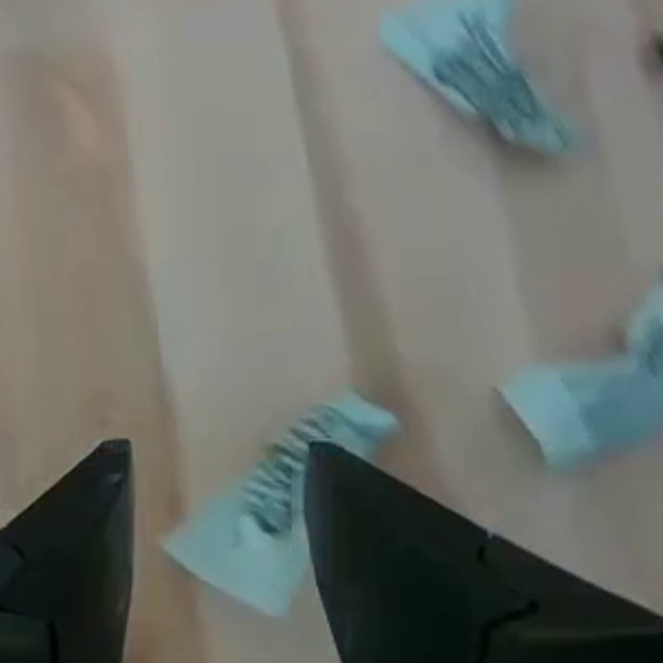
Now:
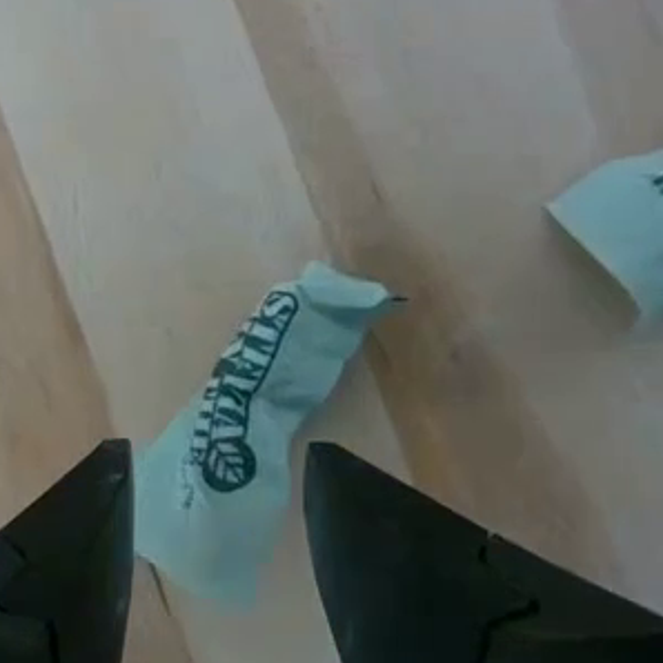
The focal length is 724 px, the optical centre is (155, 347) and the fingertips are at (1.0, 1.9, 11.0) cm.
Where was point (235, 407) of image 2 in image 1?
[284, 478]
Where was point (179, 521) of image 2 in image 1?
[232, 555]
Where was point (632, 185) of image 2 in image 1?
[550, 381]
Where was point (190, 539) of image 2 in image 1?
[241, 570]
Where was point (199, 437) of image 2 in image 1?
[254, 495]
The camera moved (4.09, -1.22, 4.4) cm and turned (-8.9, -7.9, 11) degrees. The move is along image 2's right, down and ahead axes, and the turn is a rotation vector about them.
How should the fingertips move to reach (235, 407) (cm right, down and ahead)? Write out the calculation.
Same point in image 1: (284, 478)
Lens distortion: small
Without the rotation = (284, 478) rotated by (8.9, 7.9, -11) degrees = (400, 330)
Disparity in x = 400 - 235 = 165 px
Pixels from centre = 400 - 155 = 245 px
Depth = (focal length * move right - pixels from centre * move ahead) / disparity = (724 * 4.09 - 245 * 4.4) / 165 = (2961.16 - 1078) / 165 = 1883.16 / 165 = 11.4 cm
Right of the camera = (x - centre x) * depth / focal length = (235 - 155) * 11.4 / 724 = 1.3 cm
Down from the camera = (y - centre y) * depth / focal length = (407 - 347) * 11.4 / 724 = 0.9 cm
Offset = (right, down, depth) - fingertips = (1.3, 0.9, 11.4) - (1.0, 1.9, 11.0) = (0.3, -1.0, 0.4) cm
Between the fingers? maybe
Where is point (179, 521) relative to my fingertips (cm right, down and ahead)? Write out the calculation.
Same point in image 1: (232, 555)
Lens distortion: small
Without the rotation = (232, 555) rotated by (8.9, 7.9, -11) degrees = (359, 414)
Disparity in x = 359 - 179 = 180 px
Pixels from centre = 359 - 155 = 204 px
Depth = (focal length * move right - pixels from centre * move ahead) / disparity = (724 * 4.09 - 204 * 4.4) / 180 = (2961.16 - 897.6) / 180 = 2063.56 / 180 = 11.5 cm
Right of the camera = (x - centre x) * depth / focal length = (179 - 155) * 11.5 / 724 = 0.4 cm
Down from the camera = (y - centre y) * depth / focal length = (521 - 347) * 11.5 / 724 = 2.8 cm
Offset = (right, down, depth) - fingertips = (0.4, 2.8, 11.5) - (1.0, 1.9, 11.0) = (-0.6, 0.9, 0.5) cm
Between the fingers? yes
